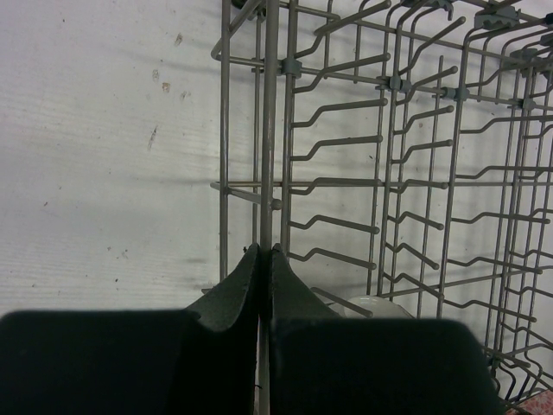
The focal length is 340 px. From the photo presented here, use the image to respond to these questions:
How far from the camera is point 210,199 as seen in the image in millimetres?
274

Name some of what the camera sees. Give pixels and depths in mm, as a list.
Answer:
- dish rack (337, 181): 323 mm

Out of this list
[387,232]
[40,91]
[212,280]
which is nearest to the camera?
[40,91]

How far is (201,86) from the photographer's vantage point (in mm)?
255

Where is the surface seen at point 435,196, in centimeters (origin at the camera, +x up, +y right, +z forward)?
(1.6, 17.7, 38.5)

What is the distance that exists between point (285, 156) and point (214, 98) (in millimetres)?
76

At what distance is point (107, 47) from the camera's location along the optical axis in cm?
22.5

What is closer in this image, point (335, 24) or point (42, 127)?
point (42, 127)

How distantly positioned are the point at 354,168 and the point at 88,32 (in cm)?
24.2

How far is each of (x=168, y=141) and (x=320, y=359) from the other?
0.245m

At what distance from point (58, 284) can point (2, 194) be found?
2.70 inches

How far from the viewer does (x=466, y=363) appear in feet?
0.104

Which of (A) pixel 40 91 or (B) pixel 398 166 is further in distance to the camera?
(B) pixel 398 166

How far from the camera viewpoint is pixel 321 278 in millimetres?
332

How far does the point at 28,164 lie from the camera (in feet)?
0.712

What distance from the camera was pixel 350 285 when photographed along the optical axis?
0.348m

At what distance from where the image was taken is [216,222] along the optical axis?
0.278 metres

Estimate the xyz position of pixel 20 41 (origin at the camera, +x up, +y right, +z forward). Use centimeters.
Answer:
(10.5, -16.3, 20.7)
